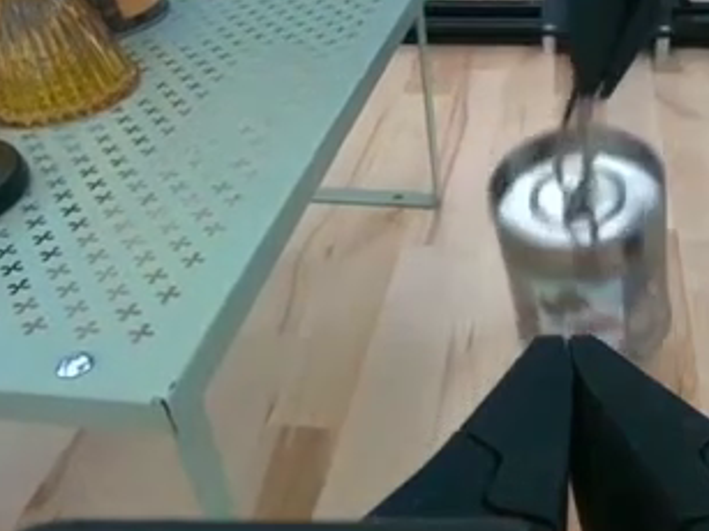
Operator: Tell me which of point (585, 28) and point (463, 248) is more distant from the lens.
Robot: Point (463, 248).
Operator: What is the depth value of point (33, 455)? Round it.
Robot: 15 inches.
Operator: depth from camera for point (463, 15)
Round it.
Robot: 29 inches.
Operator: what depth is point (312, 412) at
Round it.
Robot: 15 inches.
